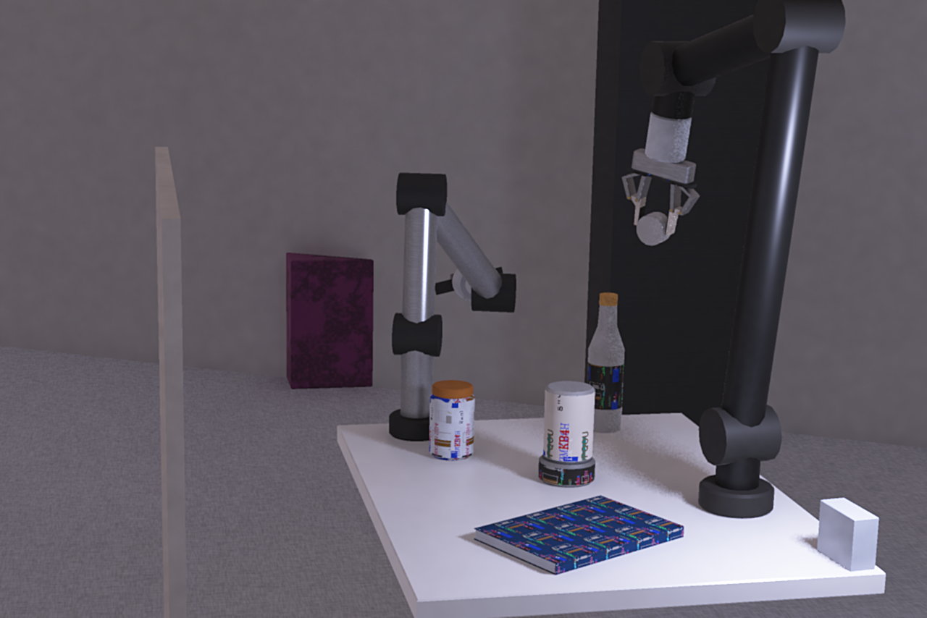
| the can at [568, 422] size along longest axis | 0.12m |
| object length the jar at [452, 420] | 0.13m |
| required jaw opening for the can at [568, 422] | 0.07m |
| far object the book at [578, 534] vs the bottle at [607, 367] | the bottle |
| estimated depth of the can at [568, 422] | 2.27m |
